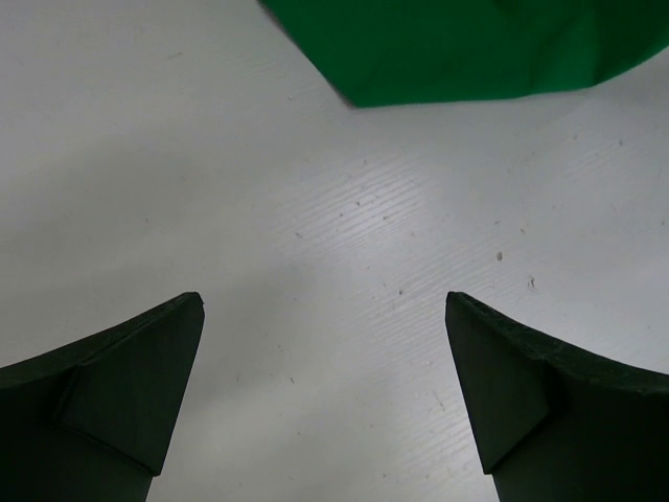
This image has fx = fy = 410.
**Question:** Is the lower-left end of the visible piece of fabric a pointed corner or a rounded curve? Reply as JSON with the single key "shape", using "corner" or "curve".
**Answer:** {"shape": "corner"}

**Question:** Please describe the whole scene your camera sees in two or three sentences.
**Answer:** A pale, greyish-white surface fills most of the view, scattered with small dark specks and marks. A piece of green fabric lies at the top, towards the right. Two dark gripper fingers reach in from the lower left and lower right, with nothing held between them.

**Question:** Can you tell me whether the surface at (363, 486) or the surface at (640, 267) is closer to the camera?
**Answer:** The surface at (363, 486).

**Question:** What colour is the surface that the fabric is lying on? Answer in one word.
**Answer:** White

